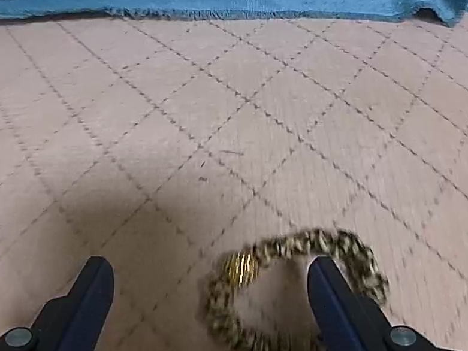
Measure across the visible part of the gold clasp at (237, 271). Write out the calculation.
True span ≈ 1.4 cm
Opposite edges: (227, 282), (254, 255)
Apparent span = √((254 − 227)² + (282 − 255)²) = 38 px
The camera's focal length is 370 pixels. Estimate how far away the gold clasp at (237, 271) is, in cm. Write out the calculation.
Distance = focal length × true span ÷ apparent span = 370 × 1.4 ÷ 38 = 13.6 cm
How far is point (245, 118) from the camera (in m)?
0.176
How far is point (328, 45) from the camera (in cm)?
20.0
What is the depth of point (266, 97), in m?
0.182
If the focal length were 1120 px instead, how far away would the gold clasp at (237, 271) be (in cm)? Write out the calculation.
Distance = focal length × true span ÷ apparent span = 1120 × 1.4 ÷ 38 = 41.3 cm
